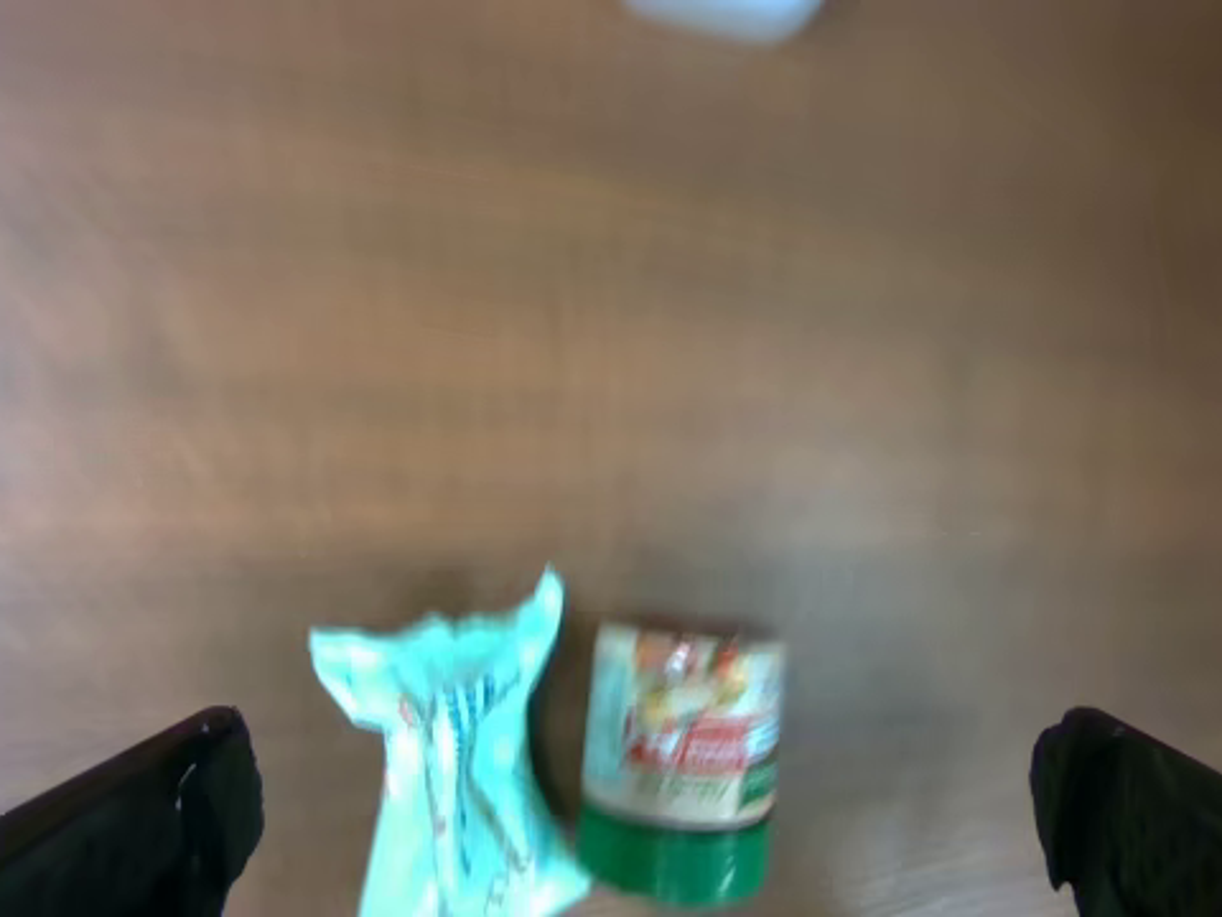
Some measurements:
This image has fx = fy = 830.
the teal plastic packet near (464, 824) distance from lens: 26.6 cm
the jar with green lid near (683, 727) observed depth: 27.2 cm
